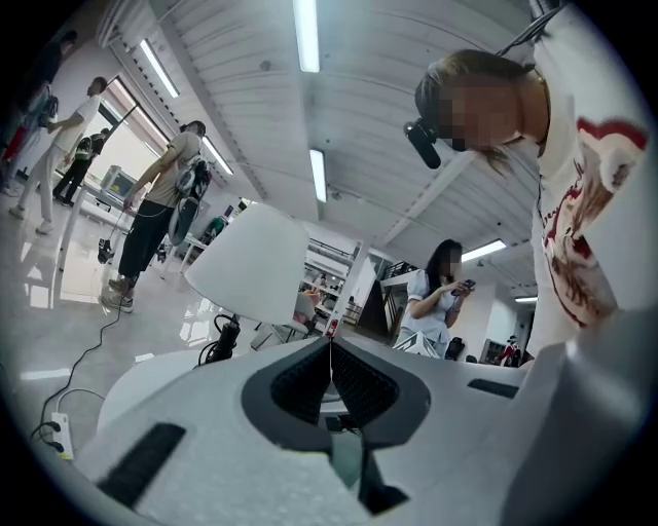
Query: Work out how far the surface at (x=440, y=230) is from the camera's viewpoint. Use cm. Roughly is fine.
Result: ~275 centimeters
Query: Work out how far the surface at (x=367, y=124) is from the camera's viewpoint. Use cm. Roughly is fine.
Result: ~152 centimeters
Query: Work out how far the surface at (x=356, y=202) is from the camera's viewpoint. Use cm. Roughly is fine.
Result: ~320 centimeters
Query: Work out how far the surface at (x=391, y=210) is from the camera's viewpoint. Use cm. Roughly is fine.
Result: ~278 centimeters
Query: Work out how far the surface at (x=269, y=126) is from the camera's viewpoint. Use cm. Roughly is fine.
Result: ~199 centimeters
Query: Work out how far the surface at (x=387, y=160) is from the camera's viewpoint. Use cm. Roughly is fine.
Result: ~193 centimeters
